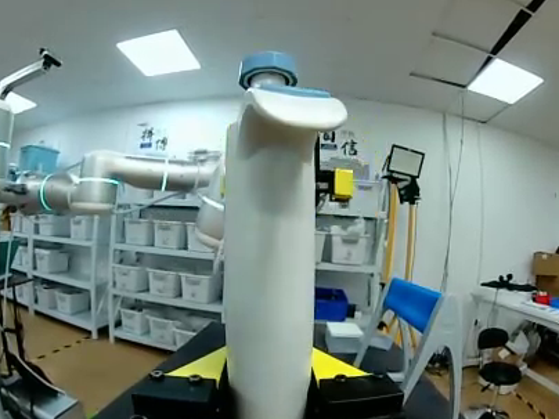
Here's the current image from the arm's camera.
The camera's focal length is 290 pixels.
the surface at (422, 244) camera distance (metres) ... 2.60
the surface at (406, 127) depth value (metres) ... 2.77
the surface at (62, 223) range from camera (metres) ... 2.65
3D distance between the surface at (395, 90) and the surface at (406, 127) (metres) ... 0.42
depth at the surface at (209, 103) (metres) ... 3.01
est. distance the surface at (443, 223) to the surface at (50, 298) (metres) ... 4.31
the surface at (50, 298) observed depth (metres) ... 2.43
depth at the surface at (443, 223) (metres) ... 2.60
